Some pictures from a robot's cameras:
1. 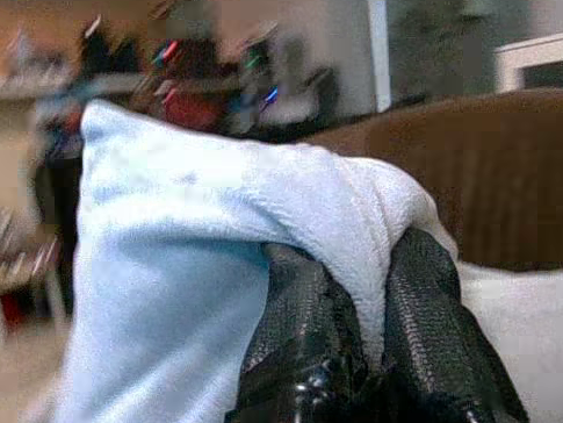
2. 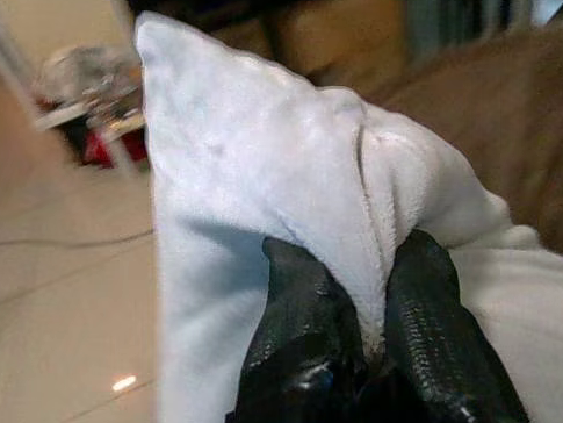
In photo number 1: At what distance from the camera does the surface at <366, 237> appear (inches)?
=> Close to 3.1 inches.
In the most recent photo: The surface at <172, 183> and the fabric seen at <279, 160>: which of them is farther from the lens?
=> Farther: the surface at <172, 183>
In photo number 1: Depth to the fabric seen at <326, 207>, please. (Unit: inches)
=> It's 3.3 inches away.
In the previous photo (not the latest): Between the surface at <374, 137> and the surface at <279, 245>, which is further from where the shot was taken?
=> Farther: the surface at <374, 137>
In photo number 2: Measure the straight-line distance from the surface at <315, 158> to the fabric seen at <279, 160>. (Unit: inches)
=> Roughly 0.3 inches.
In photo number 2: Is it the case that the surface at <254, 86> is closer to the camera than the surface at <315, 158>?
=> no
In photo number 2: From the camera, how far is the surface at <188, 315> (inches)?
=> It's about 4.4 inches away.
